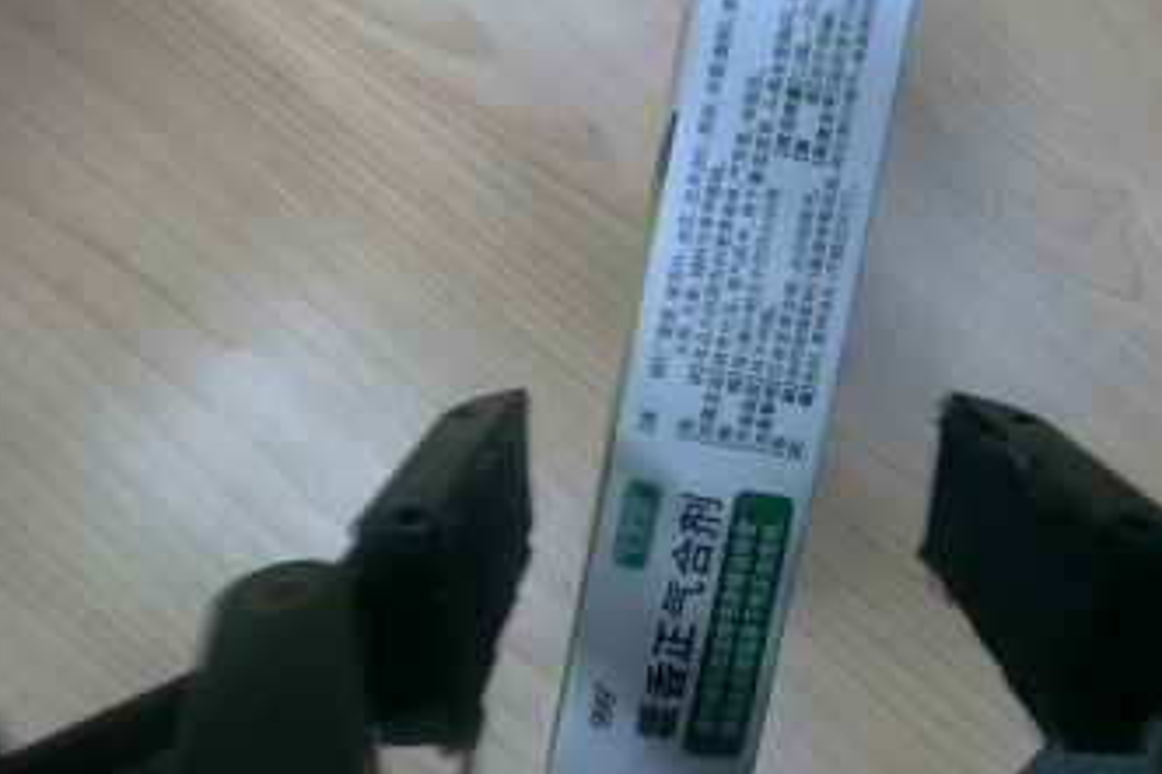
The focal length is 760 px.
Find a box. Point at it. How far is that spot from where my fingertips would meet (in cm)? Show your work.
Where the fingertips would meet: pixel (717, 457), depth ≈ 11.2 cm
Box: pixel (740, 429), depth ≈ 9.8 cm
Forward = object depth - fingertip depth = 9.8 - 11.2 = -1.4 cm
Right of the fingertips ≈ 0.2 cm
Down from the fingertips ≈ -0.4 cm
Straight-line distance = √(forward² + right² + down²) = √((-1.4)² + 0.2² + (-0.4)²) = 1.5 cm
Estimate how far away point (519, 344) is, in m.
0.188
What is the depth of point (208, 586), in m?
0.190
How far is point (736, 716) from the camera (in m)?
0.103
